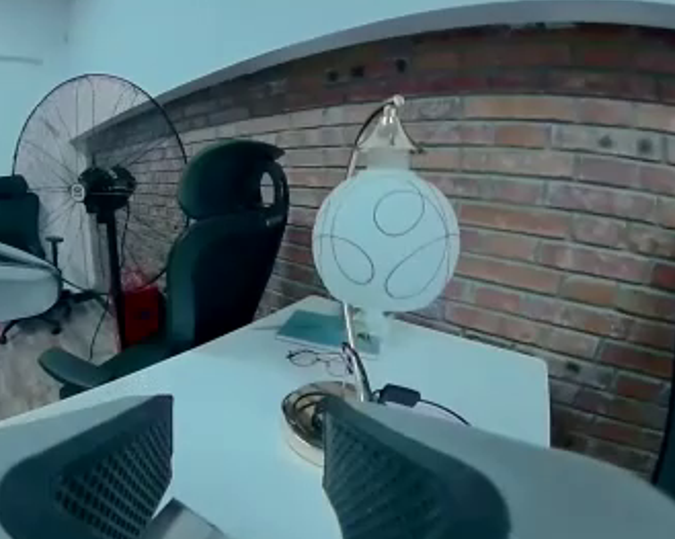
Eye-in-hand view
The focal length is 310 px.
Between the surface at (413,267) and the surface at (161,23), the more distant from the lens is the surface at (161,23).
The scene depth at the surface at (518,427) is 447 millimetres.
Between the surface at (507,171) and the surface at (161,23), the distance is 1324 millimetres.
Of the two, the surface at (394,460) and the surface at (507,171), the farther is the surface at (507,171).
Of the surface at (366,511) and the surface at (208,208), the one farther from the camera is the surface at (208,208).
